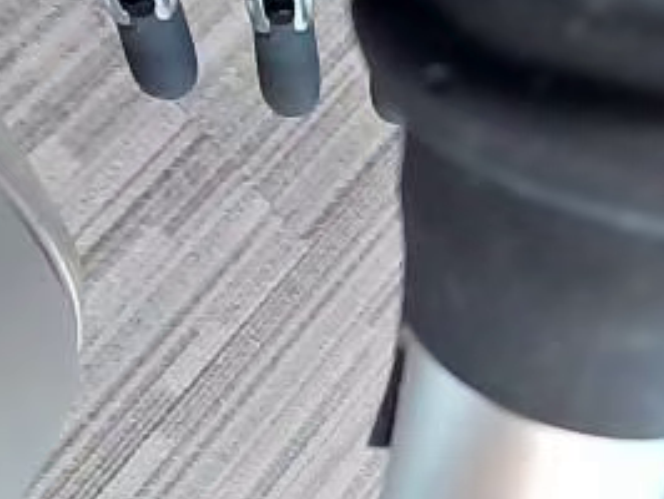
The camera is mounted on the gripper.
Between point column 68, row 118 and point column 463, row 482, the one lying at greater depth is point column 68, row 118.
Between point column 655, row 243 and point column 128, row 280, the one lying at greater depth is point column 128, row 280.
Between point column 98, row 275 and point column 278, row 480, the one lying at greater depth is point column 278, row 480.
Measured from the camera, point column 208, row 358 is 0.728 m away.
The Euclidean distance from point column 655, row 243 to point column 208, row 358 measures 0.694 m.
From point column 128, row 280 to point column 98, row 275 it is 0.026 m.
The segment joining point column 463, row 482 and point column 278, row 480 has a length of 0.764 m.
